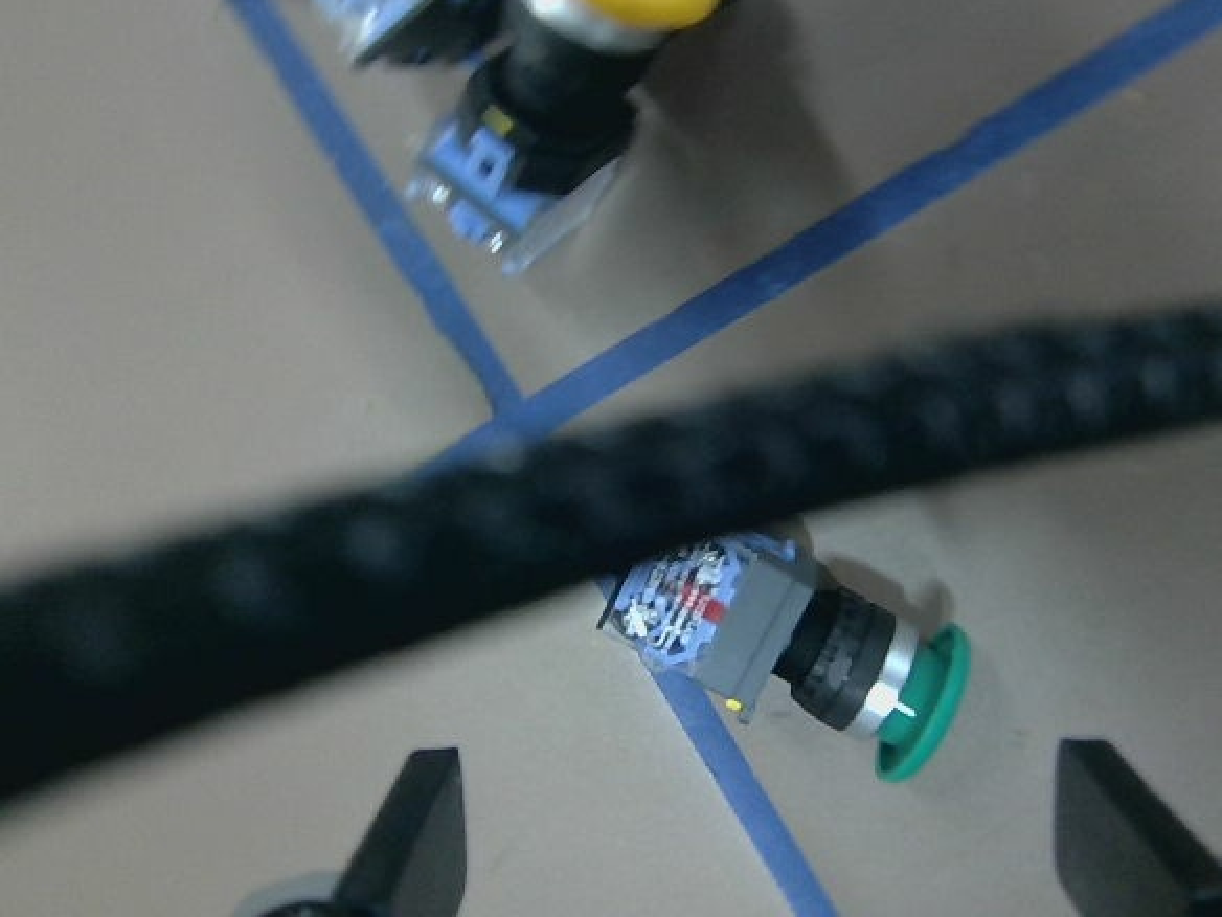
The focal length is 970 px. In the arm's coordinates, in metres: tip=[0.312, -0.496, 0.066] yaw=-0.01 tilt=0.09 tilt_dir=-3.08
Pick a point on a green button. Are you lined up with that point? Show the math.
Green button: pixel (804, 643)
Going straight down, the gripper lands at: (755, 654)
Offset right in the image: about 0.011 m
Offset up in the image: about 0.001 m
Image right, in the arm's axes = (cos(yaw), sin(yaw)) = (cos(-0.01), sin(-0.01)) = (1.000, -0.010)
Image up, in the arm's axes = (-sin(yaw), cos(yaw)) = (0.010, 1.000)
Move = offset right * image right + offset up * image up = 0.011 * (1.000, -0.010) + 0.001 * (0.010, 1.000) = (0.011, 0.001) m
New position = tip + move = (0.312, -0.496) + (0.011, 0.001) = (0.323, -0.495) m
Distance to move = sqrt(0.011^2 + 0.001^2) = 0.011 m
Lined up (within 0.02 m)? 0.011 < 0.02, so yes
